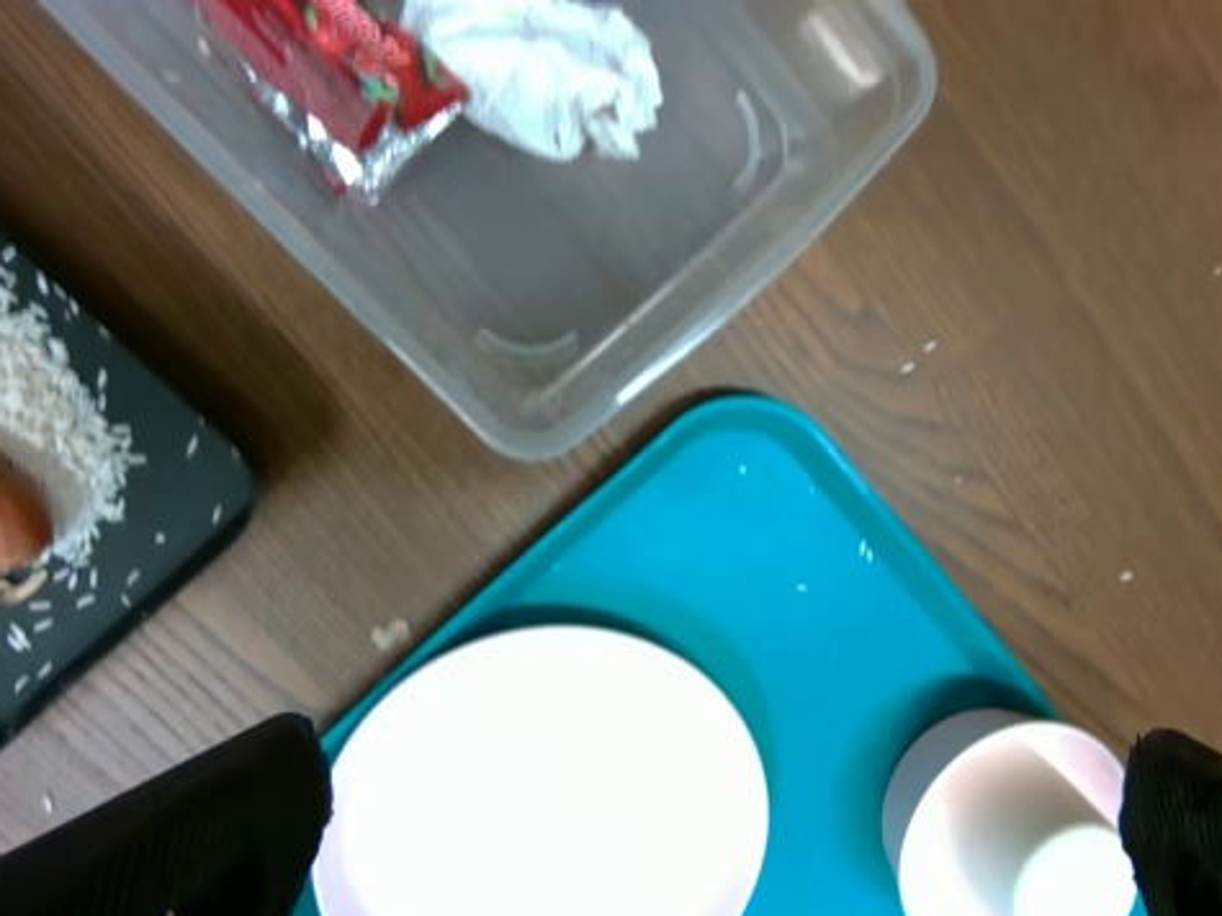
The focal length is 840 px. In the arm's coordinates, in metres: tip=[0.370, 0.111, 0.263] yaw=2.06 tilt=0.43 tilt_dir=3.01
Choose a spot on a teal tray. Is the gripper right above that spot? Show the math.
Teal tray: at (739, 549)
Spot straight below the gripper: (564, 477)
Gap right in the image ~ 0.075 m
Gap up in the image ~ -0.033 m
Image right, in the arm's axes = (cos(yaw), sin(yaw)) = (cos(2.06), sin(2.06)) = (-0.470, 0.883)
Image up, in the arm's axes = (-sin(yaw), cos(yaw)) = (-0.883, -0.470)
Move = gap right * image right + gap up * image up = 0.075 * (-0.470, 0.883) + (-0.033) * (-0.883, -0.470) = (-0.006, 0.082) m
New position = tip + move = (0.370, 0.111) + (-0.006, 0.082) = (0.364, 0.193) m
Distance to move = sqrt((-0.006)**2 + 0.082**2) = 0.082 m
Lined up (within 0.02 m)? 0.082 >= 0.02, so no
